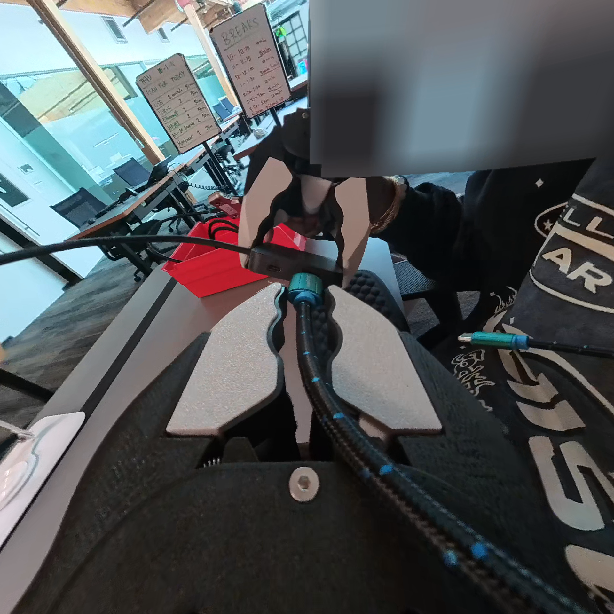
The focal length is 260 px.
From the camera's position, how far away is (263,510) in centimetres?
4.6

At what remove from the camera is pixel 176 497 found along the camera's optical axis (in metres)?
0.048

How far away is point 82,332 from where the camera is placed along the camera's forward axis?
2694 millimetres

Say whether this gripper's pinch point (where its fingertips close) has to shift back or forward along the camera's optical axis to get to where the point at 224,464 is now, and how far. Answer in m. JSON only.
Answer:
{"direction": "back", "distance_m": 0.089}

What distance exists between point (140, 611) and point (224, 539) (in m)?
0.012

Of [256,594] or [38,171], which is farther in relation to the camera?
[38,171]

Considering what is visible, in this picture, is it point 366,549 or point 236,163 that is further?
point 236,163

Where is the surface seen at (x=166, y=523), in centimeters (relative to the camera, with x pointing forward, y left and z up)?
(4.4, 2.4, -3.7)

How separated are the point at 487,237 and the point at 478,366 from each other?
0.503 ft

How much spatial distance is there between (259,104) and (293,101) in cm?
136.1

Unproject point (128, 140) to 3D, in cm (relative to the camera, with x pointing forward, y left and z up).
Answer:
(469.6, 326.2, 303.5)

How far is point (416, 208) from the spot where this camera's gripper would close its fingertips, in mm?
243

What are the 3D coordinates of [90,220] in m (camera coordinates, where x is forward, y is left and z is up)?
(2.269, 1.903, 0.759)

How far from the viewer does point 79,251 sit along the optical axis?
4.291 meters

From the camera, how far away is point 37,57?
3910mm

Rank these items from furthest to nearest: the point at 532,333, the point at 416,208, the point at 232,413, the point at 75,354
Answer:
1. the point at 75,354
2. the point at 416,208
3. the point at 532,333
4. the point at 232,413

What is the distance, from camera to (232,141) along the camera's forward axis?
4.733 m

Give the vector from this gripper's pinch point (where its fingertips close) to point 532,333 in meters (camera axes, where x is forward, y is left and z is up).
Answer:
(0.057, -0.176, -0.030)

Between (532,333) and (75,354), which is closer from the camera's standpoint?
(532,333)

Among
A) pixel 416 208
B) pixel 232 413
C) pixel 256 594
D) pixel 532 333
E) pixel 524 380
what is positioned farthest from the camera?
pixel 416 208

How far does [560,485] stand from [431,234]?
0.876 feet

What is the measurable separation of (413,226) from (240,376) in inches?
12.38

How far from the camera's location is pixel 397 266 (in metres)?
0.490

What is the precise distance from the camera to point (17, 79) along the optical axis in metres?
3.723

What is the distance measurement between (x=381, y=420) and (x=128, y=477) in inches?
2.26

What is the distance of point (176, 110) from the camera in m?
1.245

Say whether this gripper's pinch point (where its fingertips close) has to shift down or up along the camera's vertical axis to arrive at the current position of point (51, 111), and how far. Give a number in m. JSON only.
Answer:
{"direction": "up", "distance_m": 3.061}
